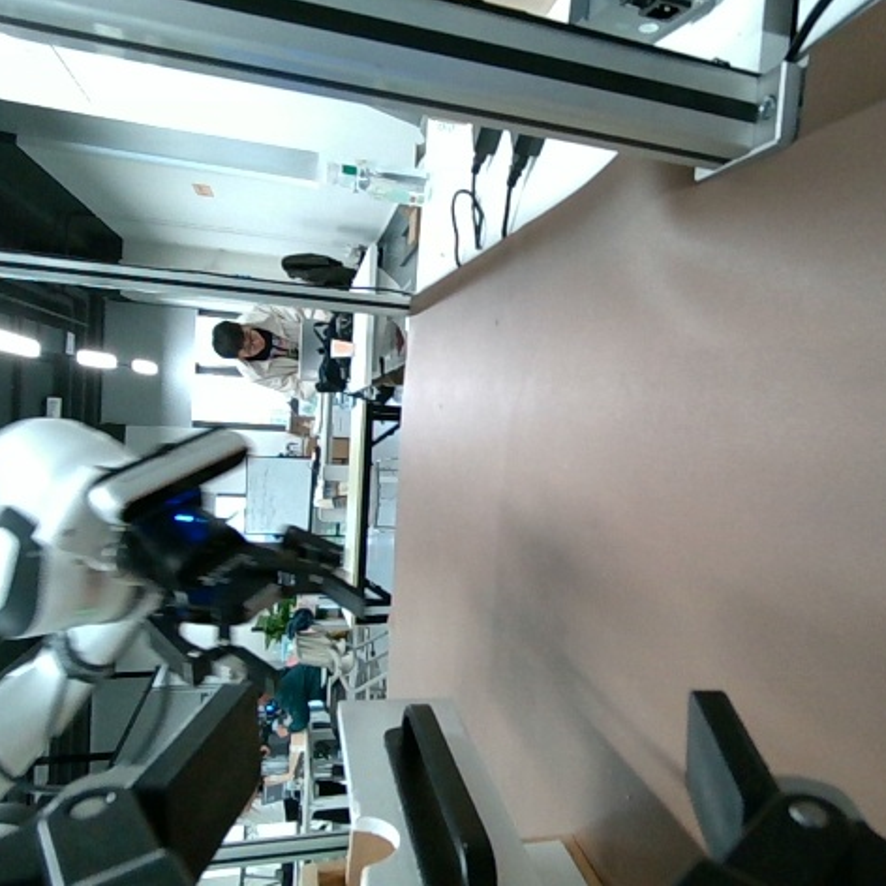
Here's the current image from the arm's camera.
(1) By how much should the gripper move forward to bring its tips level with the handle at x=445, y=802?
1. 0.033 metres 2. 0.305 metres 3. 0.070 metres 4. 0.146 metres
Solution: 4.
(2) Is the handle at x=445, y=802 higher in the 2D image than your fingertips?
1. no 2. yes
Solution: 1.
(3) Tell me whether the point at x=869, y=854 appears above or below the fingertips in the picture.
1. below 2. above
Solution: 1.
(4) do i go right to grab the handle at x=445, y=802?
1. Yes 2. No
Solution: 2.
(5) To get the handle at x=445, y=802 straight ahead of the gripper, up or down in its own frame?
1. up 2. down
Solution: 2.
